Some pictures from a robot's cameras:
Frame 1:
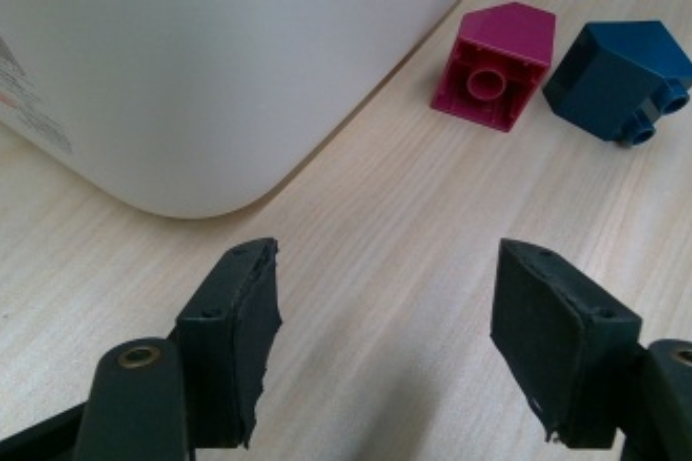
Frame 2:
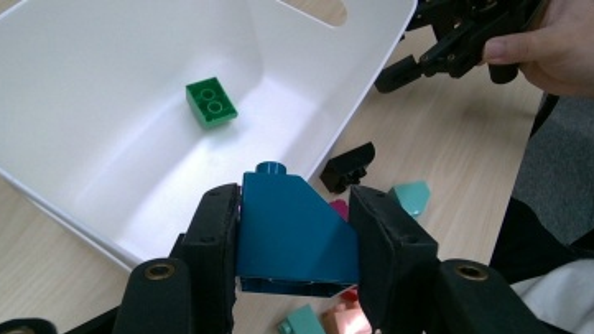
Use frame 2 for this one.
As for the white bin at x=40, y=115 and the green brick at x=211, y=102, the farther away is the green brick.
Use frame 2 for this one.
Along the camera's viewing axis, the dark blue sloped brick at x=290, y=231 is 0.098 m out.
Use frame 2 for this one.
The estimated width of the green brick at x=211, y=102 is 0.036 m.
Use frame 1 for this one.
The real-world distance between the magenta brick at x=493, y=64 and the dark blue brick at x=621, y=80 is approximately 0.049 m.
